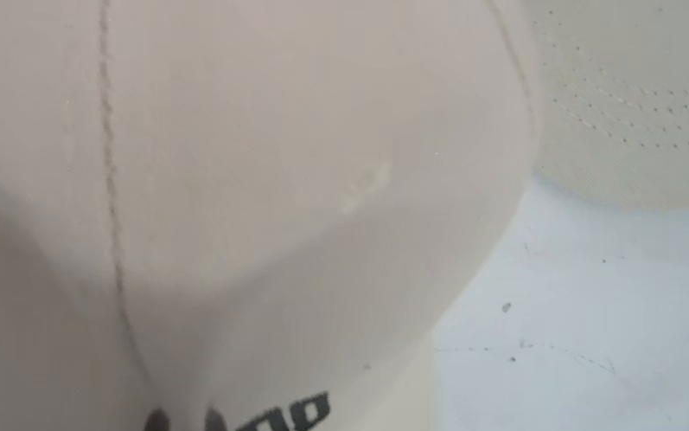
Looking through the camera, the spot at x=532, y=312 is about 20.0 centimeters away.
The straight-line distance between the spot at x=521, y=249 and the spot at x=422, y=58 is 11.8 centimeters.
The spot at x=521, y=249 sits 19.8 centimeters from the camera.
